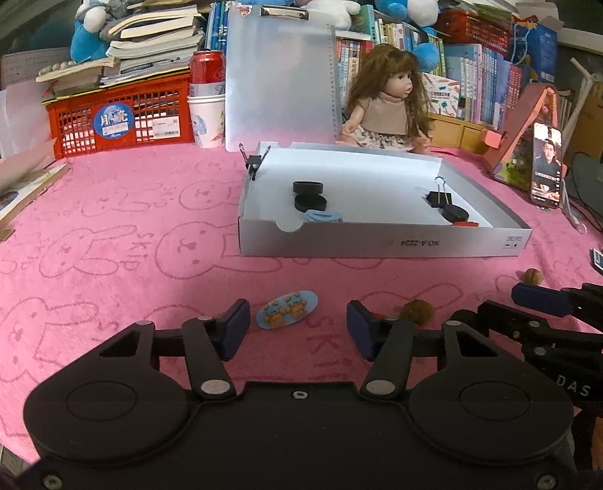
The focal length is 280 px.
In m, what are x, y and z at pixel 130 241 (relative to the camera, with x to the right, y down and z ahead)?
(-0.158, 0.004, 0.229)

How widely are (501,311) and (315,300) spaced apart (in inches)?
4.91

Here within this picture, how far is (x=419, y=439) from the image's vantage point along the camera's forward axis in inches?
1.62

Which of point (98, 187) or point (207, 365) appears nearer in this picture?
point (207, 365)

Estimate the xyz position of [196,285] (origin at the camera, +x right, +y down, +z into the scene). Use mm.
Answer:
(-75, 35, 192)

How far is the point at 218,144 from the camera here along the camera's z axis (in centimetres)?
49.8

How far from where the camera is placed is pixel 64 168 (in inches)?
14.55

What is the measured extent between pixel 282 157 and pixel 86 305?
1.069 ft

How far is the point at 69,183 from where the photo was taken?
0.341 m

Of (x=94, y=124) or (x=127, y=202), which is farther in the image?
(x=94, y=124)

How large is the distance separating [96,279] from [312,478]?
0.729ft

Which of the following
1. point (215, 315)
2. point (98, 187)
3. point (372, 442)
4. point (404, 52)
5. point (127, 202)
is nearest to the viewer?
point (372, 442)

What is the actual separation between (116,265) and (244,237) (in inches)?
4.52

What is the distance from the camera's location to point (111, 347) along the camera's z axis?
2.79 inches

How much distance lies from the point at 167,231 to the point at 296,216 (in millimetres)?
128

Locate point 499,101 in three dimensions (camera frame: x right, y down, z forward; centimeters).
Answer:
(59.1, -40.2, 60.3)

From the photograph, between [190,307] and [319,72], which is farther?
[319,72]

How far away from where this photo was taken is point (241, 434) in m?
0.045

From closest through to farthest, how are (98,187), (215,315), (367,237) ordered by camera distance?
(215,315) < (367,237) < (98,187)

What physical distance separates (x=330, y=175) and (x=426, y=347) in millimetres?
314

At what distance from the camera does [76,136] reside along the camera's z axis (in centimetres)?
46.7

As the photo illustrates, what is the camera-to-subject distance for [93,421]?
3.8 cm

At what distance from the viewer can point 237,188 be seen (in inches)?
13.24
